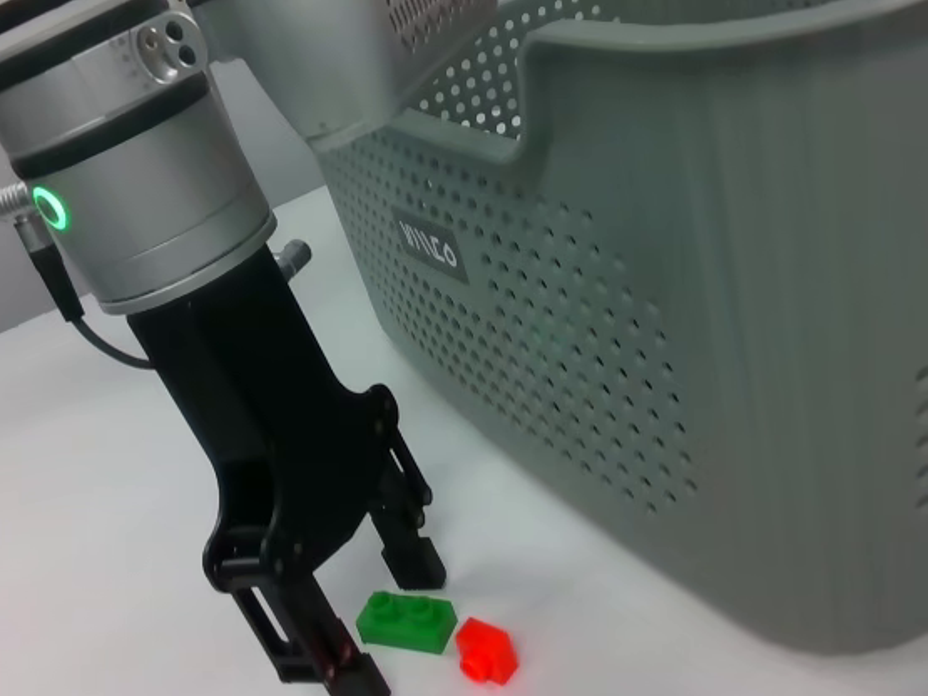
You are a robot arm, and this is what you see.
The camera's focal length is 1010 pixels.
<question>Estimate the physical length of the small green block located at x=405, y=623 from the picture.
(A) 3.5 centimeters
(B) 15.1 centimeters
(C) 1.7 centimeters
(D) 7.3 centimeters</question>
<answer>(A)</answer>
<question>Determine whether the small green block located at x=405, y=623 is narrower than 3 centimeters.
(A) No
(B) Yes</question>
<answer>(B)</answer>
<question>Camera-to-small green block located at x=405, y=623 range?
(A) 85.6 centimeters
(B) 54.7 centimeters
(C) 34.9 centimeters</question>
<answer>(C)</answer>
